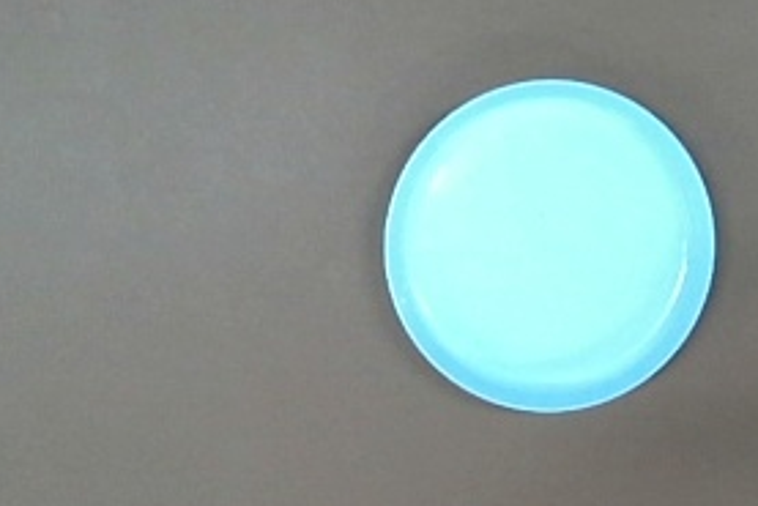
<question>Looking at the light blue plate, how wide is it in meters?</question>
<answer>0.186 m.</answer>
